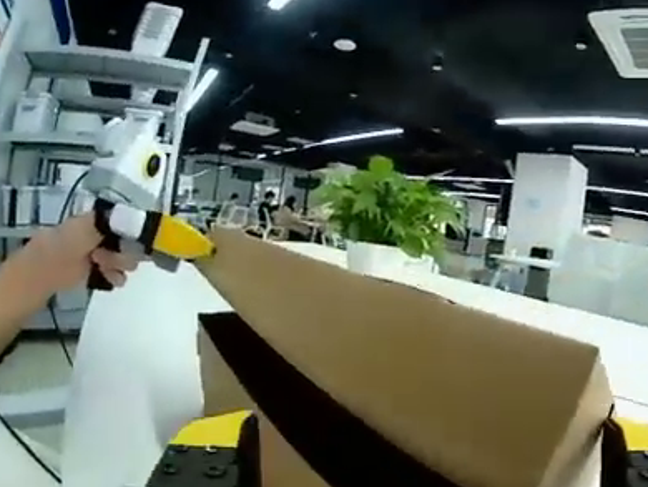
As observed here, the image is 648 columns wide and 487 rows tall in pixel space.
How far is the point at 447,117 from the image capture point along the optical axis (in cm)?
438.3

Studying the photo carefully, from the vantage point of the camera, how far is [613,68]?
6.593 feet

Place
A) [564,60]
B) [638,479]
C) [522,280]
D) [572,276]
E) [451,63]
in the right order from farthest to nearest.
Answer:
[522,280], [451,63], [564,60], [572,276], [638,479]

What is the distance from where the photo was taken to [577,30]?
5.985 ft

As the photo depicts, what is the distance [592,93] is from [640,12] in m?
1.683

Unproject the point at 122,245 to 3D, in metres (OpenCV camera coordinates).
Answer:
(-0.182, -0.001, 0.274)

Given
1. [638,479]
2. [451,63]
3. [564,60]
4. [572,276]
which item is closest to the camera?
[638,479]

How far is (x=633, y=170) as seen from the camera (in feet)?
12.326

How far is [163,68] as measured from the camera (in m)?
2.028

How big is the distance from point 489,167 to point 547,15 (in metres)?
3.268

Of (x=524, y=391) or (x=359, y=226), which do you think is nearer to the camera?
(x=524, y=391)

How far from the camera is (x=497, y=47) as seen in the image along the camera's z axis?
8.286 feet

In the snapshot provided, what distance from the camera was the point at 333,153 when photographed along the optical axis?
18.853 ft

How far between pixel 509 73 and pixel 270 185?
4.162m

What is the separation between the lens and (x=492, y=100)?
3534mm

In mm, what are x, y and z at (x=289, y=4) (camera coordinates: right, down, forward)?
(-468, -2159, 2670)

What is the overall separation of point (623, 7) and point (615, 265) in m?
1.826

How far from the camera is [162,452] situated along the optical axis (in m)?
0.220

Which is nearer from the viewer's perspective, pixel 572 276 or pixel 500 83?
pixel 572 276

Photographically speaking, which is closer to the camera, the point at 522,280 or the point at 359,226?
the point at 359,226

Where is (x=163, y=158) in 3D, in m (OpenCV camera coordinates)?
(-0.171, -0.087, 0.331)

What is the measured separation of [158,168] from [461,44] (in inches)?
127.62

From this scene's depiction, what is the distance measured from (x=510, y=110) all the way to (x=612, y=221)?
270.1cm
